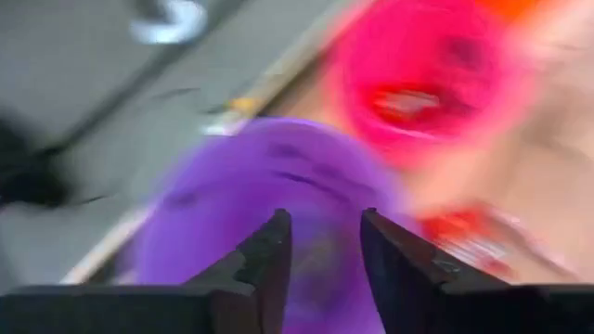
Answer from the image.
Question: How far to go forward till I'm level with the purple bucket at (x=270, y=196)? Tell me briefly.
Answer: 173 millimeters forward.

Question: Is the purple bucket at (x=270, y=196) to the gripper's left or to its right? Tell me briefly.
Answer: Left!

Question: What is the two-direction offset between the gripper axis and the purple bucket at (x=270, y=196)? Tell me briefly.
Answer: Move 39 millimeters left and 70 millimeters down.

